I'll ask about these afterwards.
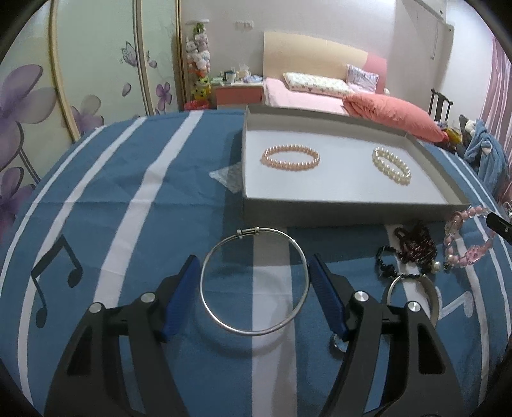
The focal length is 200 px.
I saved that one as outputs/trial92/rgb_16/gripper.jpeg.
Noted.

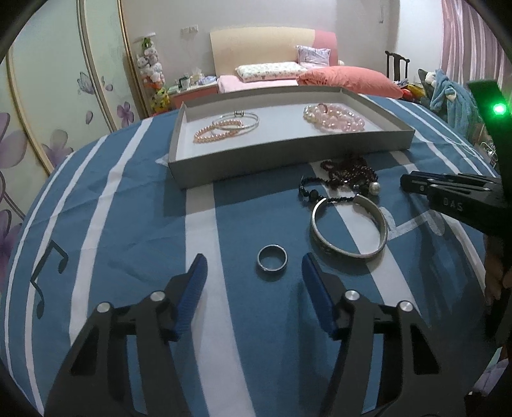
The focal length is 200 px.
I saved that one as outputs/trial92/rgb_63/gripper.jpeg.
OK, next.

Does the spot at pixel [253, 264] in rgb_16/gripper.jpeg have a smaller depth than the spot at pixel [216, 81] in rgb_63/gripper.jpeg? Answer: Yes
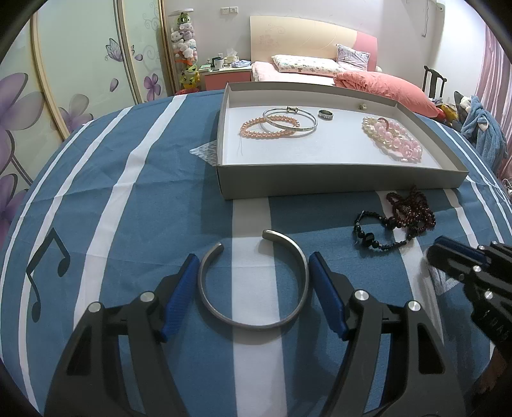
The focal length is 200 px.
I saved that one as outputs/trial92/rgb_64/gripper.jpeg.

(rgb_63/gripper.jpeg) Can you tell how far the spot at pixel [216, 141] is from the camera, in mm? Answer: 250 mm
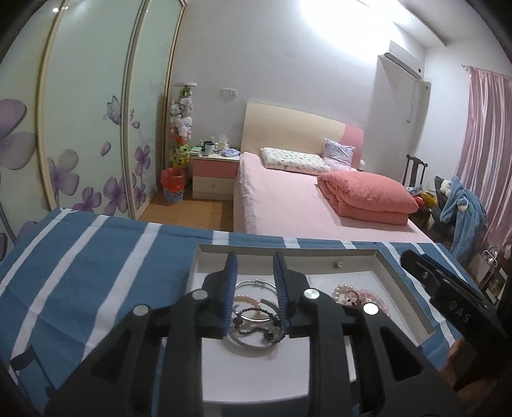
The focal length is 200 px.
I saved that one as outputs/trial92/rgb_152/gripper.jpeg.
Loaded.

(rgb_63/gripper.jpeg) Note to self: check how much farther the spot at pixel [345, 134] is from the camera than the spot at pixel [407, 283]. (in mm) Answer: 73 mm
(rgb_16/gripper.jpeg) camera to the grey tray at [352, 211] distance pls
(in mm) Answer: 148 mm
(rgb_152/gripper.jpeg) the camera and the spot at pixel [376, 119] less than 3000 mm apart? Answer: Yes
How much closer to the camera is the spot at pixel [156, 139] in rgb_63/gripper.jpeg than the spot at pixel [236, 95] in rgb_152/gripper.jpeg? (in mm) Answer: 1576 mm
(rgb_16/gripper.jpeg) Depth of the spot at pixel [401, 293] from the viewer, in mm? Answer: 121 mm
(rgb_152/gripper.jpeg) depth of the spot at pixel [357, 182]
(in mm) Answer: 1170 mm
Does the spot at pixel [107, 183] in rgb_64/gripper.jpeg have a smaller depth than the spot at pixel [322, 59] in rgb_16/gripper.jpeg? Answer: Yes
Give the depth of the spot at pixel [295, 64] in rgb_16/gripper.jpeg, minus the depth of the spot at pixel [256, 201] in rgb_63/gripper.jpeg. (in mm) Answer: 1462 mm
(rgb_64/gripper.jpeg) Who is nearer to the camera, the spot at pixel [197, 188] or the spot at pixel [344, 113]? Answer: The spot at pixel [197, 188]
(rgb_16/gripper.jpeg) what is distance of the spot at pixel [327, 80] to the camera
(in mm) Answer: 1580 mm
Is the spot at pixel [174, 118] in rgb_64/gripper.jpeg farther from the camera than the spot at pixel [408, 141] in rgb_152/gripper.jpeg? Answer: No
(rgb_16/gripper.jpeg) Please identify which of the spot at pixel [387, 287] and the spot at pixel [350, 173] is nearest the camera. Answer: The spot at pixel [387, 287]
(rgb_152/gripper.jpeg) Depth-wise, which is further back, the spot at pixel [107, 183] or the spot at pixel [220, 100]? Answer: The spot at pixel [220, 100]
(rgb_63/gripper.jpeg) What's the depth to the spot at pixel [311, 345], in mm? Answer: 96 mm
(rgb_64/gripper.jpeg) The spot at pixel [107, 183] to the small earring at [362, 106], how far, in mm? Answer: 401 mm
